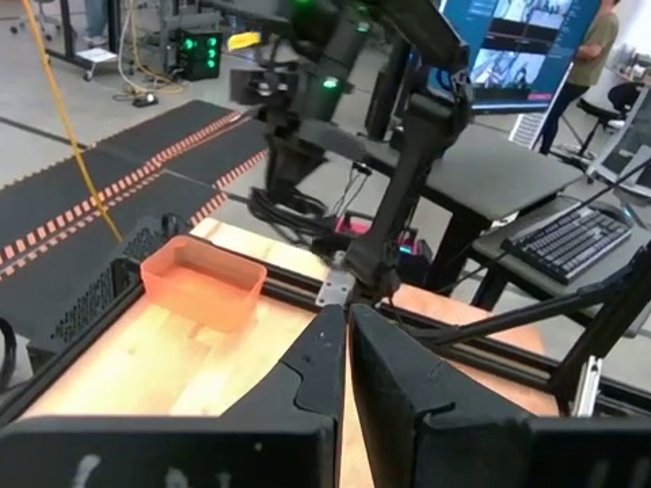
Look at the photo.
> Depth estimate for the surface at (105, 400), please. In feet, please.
1.8 ft
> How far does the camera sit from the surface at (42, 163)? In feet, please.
8.4 ft
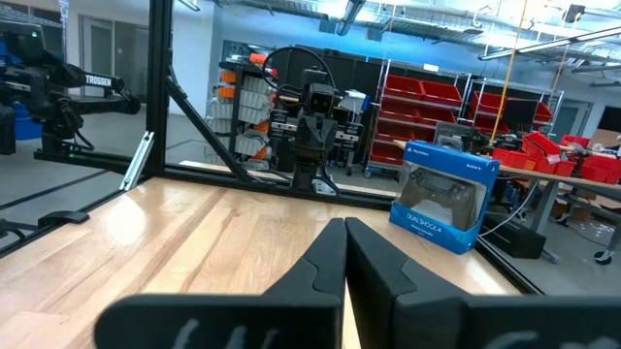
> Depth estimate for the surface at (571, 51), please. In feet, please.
15.4 ft
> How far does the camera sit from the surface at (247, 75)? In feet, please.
8.7 ft
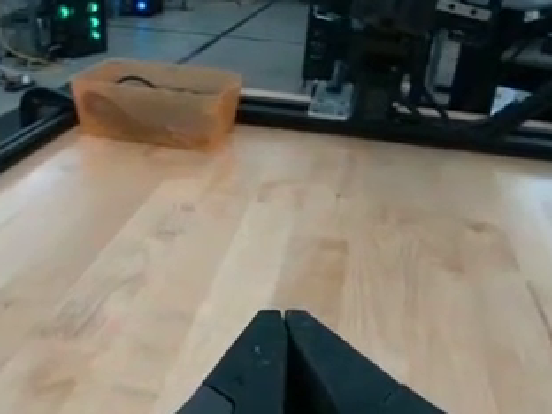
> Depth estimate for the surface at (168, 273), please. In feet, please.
1.4 ft
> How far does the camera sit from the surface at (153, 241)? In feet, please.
1.5 ft
